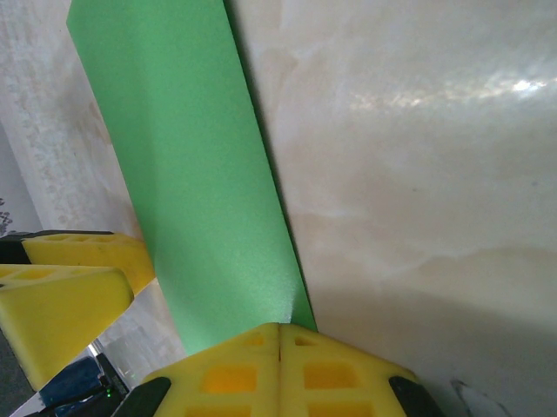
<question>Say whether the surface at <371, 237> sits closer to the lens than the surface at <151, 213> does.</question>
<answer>yep</answer>
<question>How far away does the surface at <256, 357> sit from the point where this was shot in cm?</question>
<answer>7.1 cm</answer>
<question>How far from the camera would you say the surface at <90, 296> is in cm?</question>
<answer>11.6 cm</answer>
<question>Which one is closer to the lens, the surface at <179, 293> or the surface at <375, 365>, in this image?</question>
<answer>the surface at <375, 365></answer>
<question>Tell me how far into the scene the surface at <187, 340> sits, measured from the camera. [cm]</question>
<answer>16.1 cm</answer>
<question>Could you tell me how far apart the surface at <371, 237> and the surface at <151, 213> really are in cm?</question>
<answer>10.5 cm</answer>
